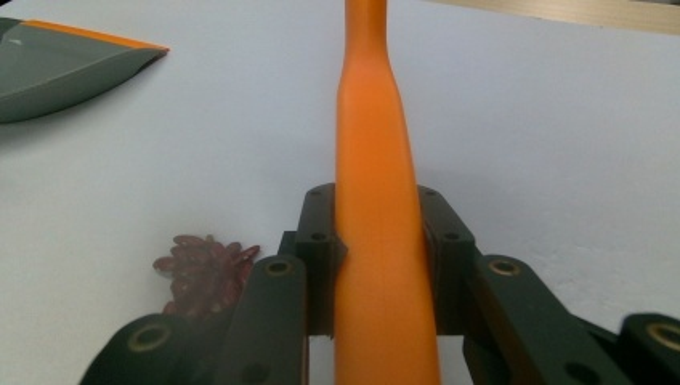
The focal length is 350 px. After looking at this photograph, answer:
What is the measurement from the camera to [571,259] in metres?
0.167

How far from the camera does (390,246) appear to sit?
0.263 ft

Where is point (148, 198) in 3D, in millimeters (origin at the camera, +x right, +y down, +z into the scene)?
(-114, 4, 206)

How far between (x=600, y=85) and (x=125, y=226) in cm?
32.0

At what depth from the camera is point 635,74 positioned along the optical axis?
9.69 inches

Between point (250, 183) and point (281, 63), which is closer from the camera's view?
point (250, 183)

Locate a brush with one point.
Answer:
(374, 121)

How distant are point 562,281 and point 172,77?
299 millimetres

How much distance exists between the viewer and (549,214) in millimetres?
183

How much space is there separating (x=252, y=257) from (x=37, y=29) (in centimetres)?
34.7

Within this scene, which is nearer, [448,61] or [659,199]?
[659,199]

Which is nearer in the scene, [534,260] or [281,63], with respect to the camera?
[534,260]

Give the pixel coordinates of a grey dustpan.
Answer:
(63, 68)

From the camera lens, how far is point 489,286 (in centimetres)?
6.4

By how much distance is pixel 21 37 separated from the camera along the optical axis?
1.080ft

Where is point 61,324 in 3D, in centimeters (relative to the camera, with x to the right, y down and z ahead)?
(-13.1, 6.3, 16.3)

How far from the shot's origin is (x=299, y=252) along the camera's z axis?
0.256 feet

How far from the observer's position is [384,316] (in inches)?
2.80

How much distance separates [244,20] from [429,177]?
24.8 cm
